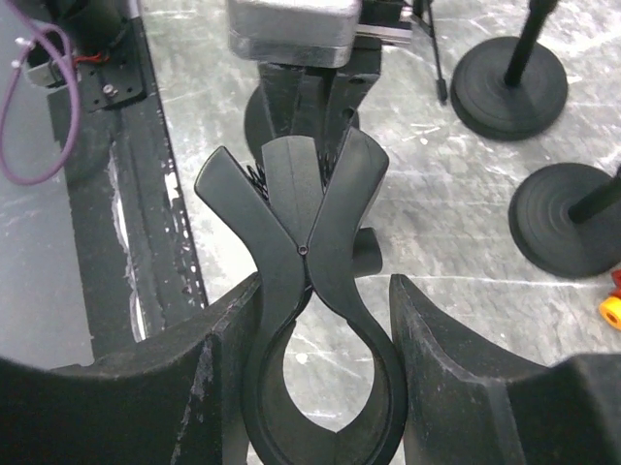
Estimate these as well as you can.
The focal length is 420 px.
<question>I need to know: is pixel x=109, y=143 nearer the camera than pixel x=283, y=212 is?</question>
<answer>No</answer>
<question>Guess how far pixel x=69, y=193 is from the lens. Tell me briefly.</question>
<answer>About 475 mm from the camera.</answer>
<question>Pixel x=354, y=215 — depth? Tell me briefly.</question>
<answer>It's roughly 126 mm from the lens.</answer>
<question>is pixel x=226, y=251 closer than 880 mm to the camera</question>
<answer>Yes</answer>
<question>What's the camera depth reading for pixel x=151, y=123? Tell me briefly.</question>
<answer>That's 484 mm.</answer>
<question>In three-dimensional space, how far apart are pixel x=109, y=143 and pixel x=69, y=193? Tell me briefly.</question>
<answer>Around 68 mm, point to point.</answer>
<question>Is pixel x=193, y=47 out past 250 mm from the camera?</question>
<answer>Yes</answer>
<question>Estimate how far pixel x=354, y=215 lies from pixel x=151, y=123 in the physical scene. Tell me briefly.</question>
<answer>It's about 421 mm.</answer>
